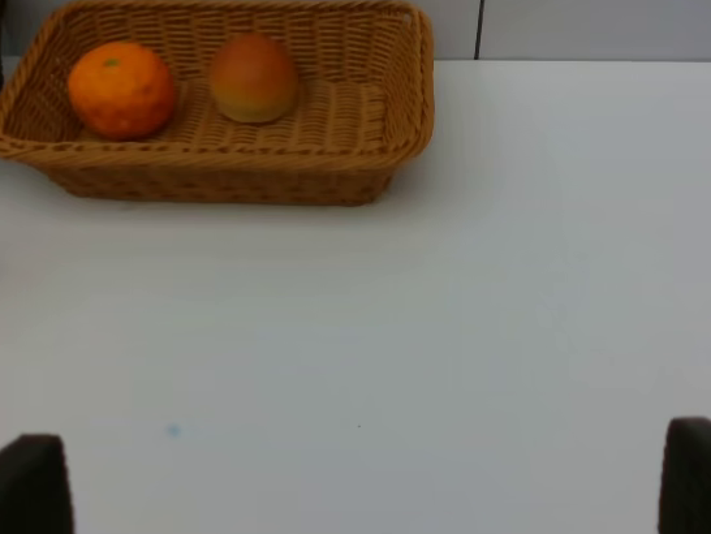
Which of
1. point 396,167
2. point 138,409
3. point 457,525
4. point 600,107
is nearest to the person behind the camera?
point 457,525

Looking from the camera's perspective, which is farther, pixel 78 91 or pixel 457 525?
pixel 78 91

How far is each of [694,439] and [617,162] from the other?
50.1cm

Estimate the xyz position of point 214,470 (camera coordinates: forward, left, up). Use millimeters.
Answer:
(417, 74, -107)

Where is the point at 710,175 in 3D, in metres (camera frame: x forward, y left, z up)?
(0.566, -0.249, 0.065)

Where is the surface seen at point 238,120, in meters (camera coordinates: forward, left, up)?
(0.597, 0.088, 0.111)

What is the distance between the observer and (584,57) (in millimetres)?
666

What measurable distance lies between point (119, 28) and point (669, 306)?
1.492 feet

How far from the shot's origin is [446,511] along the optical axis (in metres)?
0.400

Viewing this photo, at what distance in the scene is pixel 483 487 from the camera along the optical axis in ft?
1.339

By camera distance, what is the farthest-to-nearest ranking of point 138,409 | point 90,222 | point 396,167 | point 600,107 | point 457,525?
1. point 600,107
2. point 90,222
3. point 396,167
4. point 138,409
5. point 457,525

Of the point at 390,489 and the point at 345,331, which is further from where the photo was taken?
the point at 345,331

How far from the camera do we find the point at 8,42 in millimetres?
678

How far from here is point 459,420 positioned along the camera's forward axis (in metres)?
0.435

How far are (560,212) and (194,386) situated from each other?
270mm

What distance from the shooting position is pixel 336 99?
0.623m

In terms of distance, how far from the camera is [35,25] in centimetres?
66.4

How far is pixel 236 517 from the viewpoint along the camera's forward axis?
399 millimetres

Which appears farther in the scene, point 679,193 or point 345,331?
point 679,193

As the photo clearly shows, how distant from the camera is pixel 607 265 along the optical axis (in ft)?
1.672

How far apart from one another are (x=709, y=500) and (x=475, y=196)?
18.12 inches

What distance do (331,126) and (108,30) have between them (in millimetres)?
197

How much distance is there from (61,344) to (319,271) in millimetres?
163
